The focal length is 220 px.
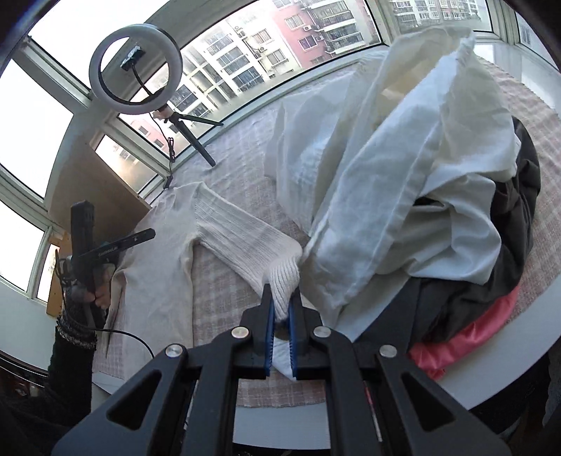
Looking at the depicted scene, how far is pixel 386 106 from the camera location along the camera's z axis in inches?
5.83

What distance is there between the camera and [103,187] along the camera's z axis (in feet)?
1.784

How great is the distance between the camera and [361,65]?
0.157m

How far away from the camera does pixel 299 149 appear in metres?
0.223

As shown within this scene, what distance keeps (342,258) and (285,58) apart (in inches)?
25.17

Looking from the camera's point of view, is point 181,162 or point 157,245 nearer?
point 157,245

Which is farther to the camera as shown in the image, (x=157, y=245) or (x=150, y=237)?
(x=157, y=245)

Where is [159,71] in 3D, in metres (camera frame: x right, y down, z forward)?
(-0.346, -0.461, 0.414)

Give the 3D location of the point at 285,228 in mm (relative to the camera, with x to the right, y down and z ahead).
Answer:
(9, -5, 333)

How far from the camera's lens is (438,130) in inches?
4.05

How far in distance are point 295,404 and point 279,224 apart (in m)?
0.267

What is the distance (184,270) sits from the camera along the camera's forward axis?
41.1cm

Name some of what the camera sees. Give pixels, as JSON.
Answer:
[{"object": "ring light", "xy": [135, 68]}, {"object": "worktop", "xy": [526, 337]}]

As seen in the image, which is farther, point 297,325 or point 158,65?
point 158,65

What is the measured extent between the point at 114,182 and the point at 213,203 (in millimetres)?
423

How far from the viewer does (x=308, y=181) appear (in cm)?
21.2

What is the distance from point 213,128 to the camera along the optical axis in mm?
639

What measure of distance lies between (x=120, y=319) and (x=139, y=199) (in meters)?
0.402
